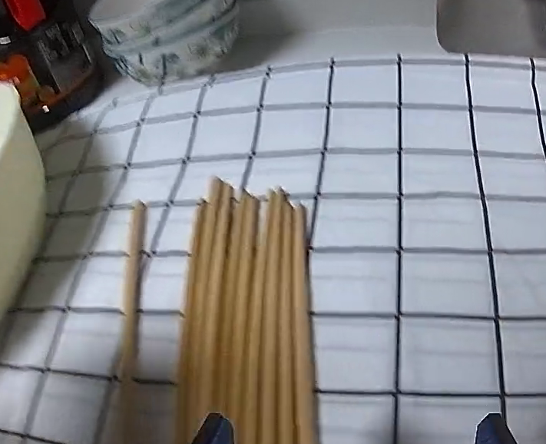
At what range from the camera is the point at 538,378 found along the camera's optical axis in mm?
173

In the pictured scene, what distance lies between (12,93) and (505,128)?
1.122ft

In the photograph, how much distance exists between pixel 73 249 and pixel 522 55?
34.4 centimetres

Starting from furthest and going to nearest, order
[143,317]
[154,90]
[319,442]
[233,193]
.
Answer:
[154,90]
[233,193]
[143,317]
[319,442]

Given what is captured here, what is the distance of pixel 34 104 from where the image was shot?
394 millimetres

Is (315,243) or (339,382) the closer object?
(339,382)

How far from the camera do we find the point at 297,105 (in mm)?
318

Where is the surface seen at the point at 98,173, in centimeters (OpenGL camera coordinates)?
(-13.0, 4.0, -33.4)

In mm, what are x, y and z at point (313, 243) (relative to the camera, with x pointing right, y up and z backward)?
(21, -11, -249)

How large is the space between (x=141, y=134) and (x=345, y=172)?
0.159 metres

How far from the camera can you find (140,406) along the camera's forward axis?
0.681ft

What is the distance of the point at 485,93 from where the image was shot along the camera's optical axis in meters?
0.290

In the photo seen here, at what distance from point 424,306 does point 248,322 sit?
8.4 centimetres

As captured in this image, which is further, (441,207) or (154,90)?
(154,90)

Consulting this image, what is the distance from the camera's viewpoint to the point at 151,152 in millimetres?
332

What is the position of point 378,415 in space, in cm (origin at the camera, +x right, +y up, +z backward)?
(4.3, -8.0, -18.1)

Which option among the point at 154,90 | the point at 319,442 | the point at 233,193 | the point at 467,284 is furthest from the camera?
the point at 154,90

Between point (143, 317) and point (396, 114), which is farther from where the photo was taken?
point (396, 114)

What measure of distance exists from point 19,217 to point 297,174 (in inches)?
6.92

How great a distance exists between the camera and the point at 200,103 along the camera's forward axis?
340mm

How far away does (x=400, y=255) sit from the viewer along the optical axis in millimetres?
232

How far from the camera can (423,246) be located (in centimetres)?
23.3

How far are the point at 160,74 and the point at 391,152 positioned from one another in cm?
19.5
